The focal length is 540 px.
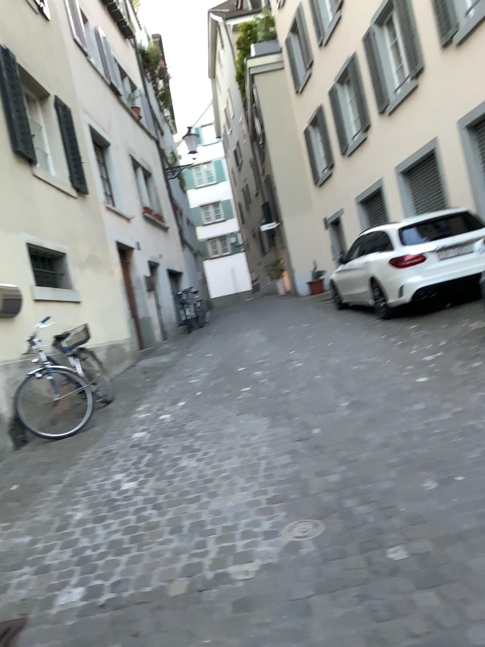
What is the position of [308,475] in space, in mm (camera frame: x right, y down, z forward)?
(373, 884, 3006)

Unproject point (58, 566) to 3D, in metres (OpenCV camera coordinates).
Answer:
(-0.88, 1.20, 2.59)

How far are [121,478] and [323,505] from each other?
4.99 feet

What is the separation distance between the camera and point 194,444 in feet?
12.9

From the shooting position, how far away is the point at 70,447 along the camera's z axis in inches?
177

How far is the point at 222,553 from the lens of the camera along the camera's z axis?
2371 mm

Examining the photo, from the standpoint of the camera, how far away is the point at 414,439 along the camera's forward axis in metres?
3.16

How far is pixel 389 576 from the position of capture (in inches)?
78.0

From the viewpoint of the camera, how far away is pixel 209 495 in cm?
300

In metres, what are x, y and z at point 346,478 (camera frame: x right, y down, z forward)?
(0.56, 0.86, 2.87)

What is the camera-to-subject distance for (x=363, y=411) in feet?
12.7

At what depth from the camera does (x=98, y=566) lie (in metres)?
2.50

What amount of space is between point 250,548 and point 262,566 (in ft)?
0.52

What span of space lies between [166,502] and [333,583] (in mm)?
1257

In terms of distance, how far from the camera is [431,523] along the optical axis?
7.41 feet
